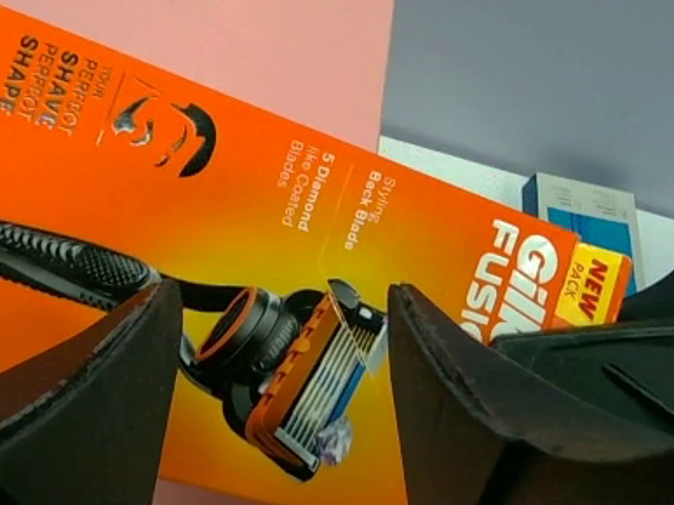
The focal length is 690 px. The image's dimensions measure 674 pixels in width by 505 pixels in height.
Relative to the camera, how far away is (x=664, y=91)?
2.039 ft

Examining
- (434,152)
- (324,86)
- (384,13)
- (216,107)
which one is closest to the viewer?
(216,107)

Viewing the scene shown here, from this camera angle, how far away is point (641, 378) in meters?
0.198

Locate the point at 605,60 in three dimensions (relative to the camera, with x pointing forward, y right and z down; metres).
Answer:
(0.603, 0.237, -0.170)

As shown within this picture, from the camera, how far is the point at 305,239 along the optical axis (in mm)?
184

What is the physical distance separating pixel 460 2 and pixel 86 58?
47.3cm

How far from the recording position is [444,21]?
59.7 cm

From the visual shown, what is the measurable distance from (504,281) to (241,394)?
80mm

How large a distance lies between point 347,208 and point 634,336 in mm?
89

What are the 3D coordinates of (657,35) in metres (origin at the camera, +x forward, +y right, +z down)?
(0.568, 0.267, -0.181)

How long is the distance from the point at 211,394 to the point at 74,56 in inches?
3.61

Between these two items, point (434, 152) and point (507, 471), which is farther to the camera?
point (434, 152)

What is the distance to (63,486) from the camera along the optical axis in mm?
78

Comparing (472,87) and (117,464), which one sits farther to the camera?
(472,87)

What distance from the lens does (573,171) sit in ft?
2.453

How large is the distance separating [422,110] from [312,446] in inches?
22.22

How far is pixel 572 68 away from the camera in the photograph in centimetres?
61.8

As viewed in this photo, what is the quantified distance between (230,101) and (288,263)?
0.045 m

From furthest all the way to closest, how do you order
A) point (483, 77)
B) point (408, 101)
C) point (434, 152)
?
point (434, 152)
point (408, 101)
point (483, 77)

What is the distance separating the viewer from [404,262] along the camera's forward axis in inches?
7.55

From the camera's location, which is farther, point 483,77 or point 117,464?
point 483,77

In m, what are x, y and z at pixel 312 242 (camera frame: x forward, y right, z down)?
(0.184, -0.007, -0.003)

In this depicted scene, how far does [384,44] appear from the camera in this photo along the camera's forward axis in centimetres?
30.6
